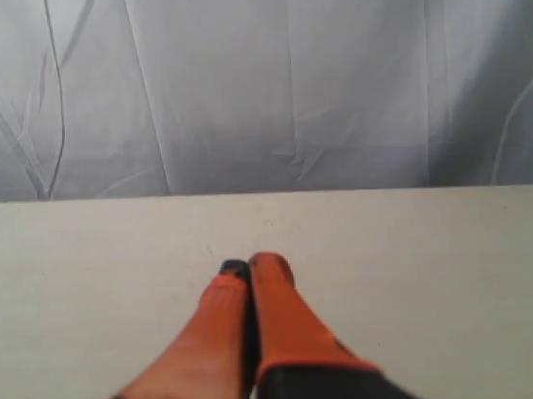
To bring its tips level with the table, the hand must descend 0.312 m.
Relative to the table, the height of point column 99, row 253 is 0.000 m.
